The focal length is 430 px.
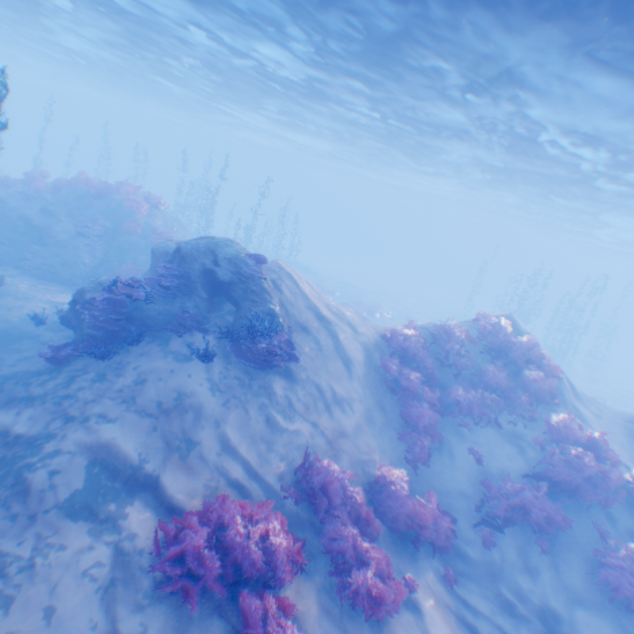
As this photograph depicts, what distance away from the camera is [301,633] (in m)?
6.50

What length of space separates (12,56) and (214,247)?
180 feet

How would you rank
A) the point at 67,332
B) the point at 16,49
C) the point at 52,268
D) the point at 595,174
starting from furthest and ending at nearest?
the point at 16,49 → the point at 595,174 → the point at 52,268 → the point at 67,332

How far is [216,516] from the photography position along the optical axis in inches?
295

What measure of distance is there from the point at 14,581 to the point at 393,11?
15879 mm

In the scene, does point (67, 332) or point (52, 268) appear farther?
point (52, 268)

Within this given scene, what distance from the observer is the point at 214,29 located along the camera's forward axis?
18418 millimetres

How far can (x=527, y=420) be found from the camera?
13820 mm

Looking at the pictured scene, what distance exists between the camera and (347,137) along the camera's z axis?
1381 inches

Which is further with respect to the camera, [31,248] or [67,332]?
[31,248]

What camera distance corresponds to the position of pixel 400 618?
8417 mm

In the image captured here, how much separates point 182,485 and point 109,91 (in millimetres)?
59050

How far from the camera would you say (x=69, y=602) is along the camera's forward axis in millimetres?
6158

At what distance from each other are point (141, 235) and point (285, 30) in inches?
461

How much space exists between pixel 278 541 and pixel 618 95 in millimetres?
16419

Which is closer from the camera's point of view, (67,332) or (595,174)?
(67,332)

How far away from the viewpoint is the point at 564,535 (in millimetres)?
11560

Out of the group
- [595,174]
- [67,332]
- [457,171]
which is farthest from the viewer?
[457,171]

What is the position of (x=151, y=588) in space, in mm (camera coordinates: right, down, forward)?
(-2440, 3924, 6566)

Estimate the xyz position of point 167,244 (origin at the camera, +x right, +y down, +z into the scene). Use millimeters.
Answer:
(-5276, -2587, 14795)

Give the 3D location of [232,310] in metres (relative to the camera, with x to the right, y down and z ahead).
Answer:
(-2.30, -0.21, 11.56)

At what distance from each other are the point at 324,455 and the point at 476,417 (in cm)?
597

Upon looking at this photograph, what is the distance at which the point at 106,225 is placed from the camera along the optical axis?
2095cm
